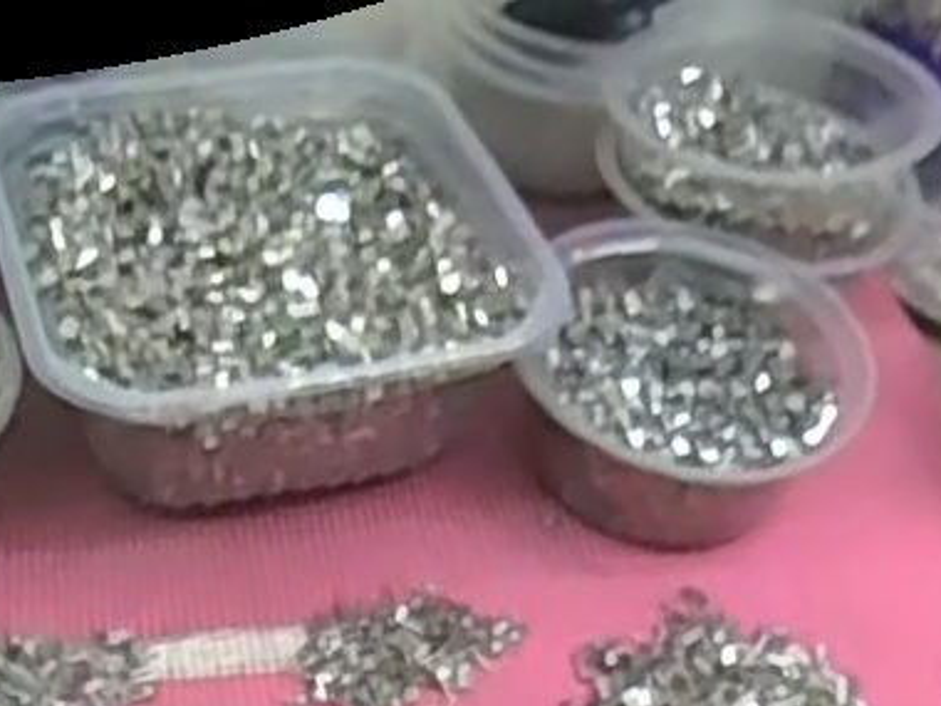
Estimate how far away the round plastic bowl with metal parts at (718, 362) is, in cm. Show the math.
Edge pixels: (517, 373), (877, 373)
Real span ≈ 12.2 cm
Span in pixels = 877 - 517 = 360 px
Focal length ≈ 1590 px
Depth = focal length × real span / span in pixels = 1590 × 12.2 / 360 = 53.9 cm
